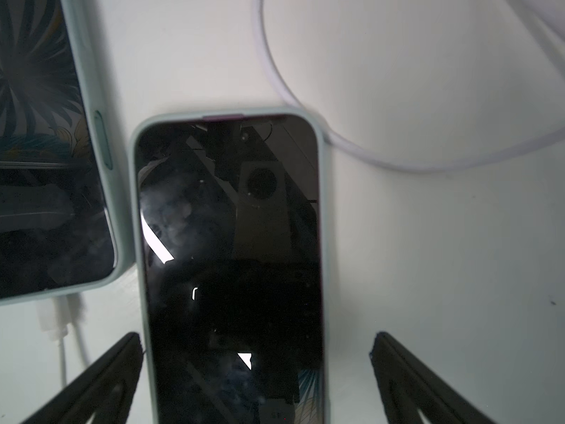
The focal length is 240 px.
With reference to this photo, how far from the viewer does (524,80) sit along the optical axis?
11.0 cm

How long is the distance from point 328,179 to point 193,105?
0.063 meters

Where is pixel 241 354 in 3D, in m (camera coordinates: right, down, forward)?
(-0.018, 0.055, 0.097)

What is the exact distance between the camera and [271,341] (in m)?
0.098

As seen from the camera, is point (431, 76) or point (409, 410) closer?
point (409, 410)

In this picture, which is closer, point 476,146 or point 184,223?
point 184,223

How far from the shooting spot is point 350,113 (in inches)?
4.04

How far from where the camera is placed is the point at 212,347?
0.095 metres

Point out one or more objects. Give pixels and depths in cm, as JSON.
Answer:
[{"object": "table", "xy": [455, 256], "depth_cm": 11.4}, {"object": "phone", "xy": [234, 239], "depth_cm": 9.2}]

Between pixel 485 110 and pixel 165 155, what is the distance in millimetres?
133

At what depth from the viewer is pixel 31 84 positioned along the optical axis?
0.251 ft

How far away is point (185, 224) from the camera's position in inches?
3.52

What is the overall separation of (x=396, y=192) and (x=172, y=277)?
0.099 m

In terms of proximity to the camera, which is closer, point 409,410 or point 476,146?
point 409,410

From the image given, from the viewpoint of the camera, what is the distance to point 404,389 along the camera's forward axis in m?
0.082

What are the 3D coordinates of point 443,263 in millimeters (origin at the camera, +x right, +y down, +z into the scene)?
(70, 21, 114)

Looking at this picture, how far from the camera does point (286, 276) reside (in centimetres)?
9.6

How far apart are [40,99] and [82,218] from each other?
43 mm
